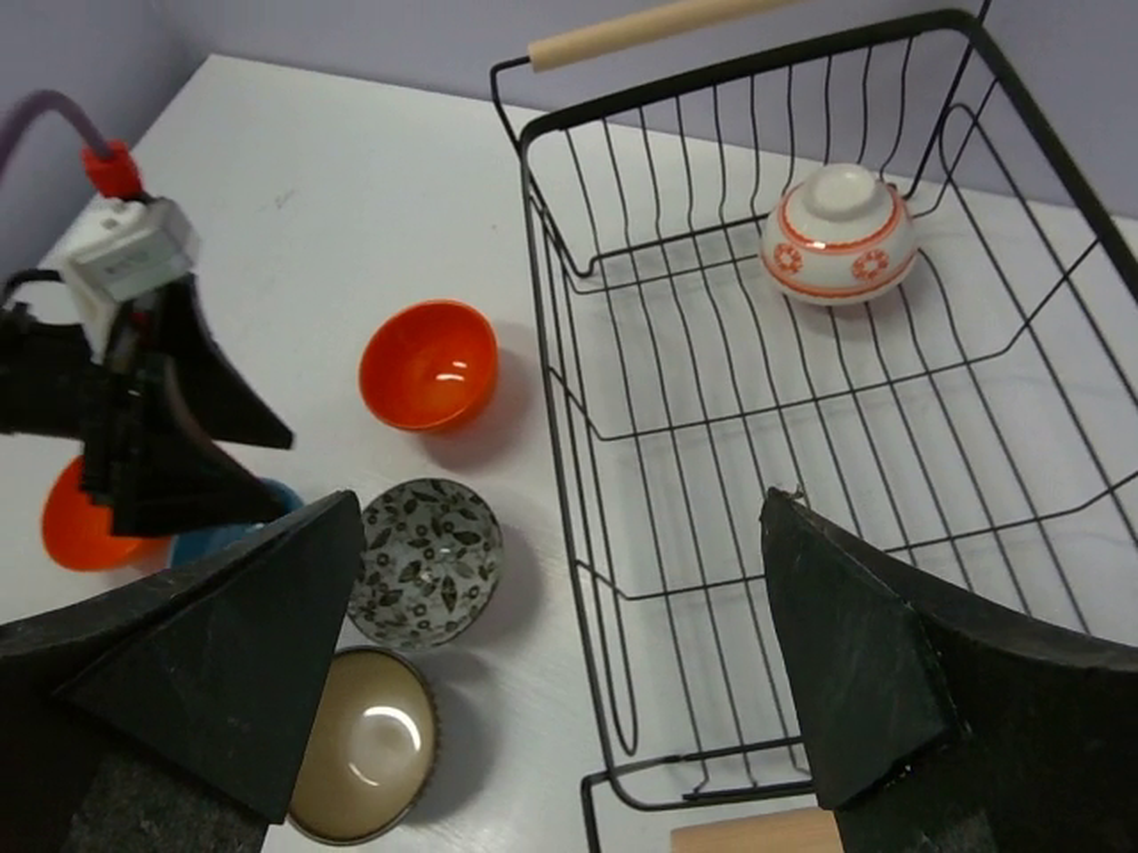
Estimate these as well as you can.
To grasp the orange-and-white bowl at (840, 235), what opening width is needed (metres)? Somewhere near 0.102 metres.
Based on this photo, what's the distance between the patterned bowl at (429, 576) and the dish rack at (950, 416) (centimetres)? My estimate is 38.8 centimetres.
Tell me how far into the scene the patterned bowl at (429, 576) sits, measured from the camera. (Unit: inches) The patterned bowl at (429, 576) sits about 20.2 inches away.
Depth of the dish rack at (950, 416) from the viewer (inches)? The depth is 19.1 inches.
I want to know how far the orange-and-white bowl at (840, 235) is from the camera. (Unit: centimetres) I'd say 48.0 centimetres.
